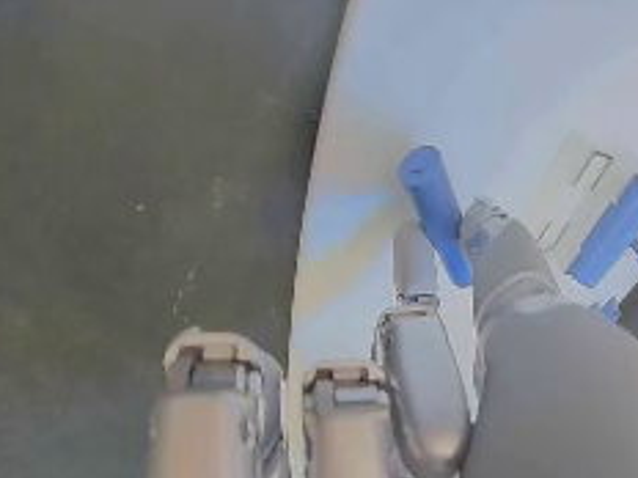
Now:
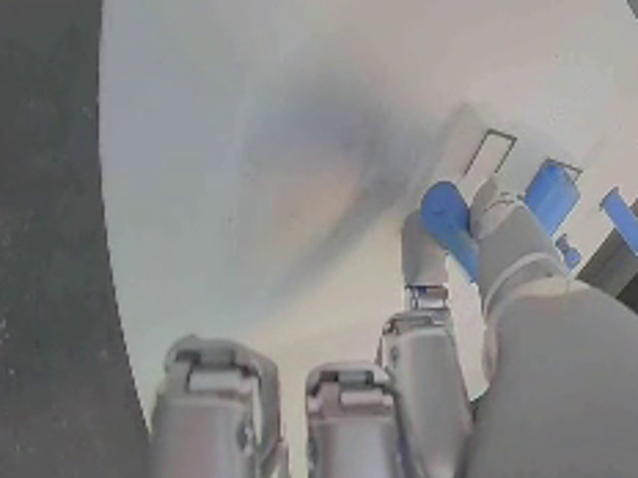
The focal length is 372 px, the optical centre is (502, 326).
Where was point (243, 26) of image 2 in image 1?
[437, 67]
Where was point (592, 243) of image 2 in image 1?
out of view
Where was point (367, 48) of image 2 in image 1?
[516, 88]
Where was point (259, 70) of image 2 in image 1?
[443, 100]
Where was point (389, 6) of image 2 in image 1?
[534, 58]
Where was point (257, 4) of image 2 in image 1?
[448, 53]
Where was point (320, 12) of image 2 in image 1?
[489, 61]
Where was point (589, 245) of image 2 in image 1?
out of view
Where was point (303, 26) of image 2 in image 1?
[477, 70]
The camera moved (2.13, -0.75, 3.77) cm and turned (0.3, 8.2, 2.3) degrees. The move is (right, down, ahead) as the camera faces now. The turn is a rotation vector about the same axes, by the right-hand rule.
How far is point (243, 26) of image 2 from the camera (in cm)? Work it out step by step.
Same point in image 1: (437, 67)
Lens distortion: too large to triangulate
Depth ≈ 6.1 cm
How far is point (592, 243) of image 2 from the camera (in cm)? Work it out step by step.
Same point in image 1: out of view, so can't triangulate
Depth ≈ 35.0 cm
